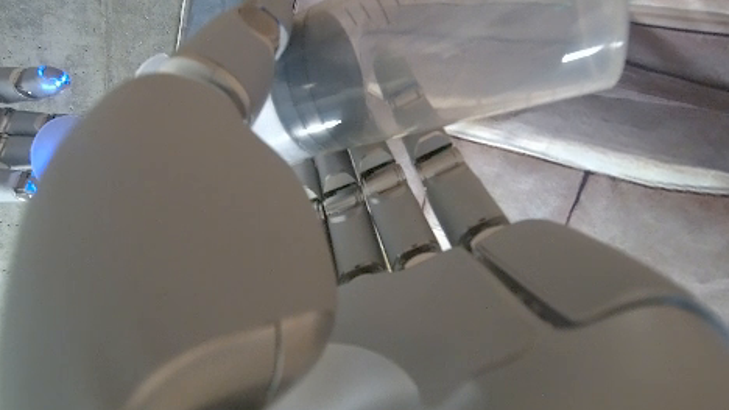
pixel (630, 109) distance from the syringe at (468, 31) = 0.426 m.
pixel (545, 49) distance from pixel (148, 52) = 0.949 m.
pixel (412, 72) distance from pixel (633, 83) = 0.438 m.
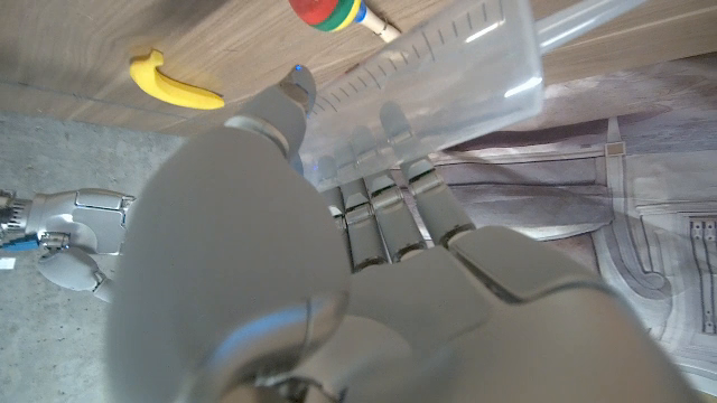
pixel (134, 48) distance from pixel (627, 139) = 0.844 m.
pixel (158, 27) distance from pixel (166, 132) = 0.587 m.
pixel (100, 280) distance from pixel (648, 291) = 0.891 m.
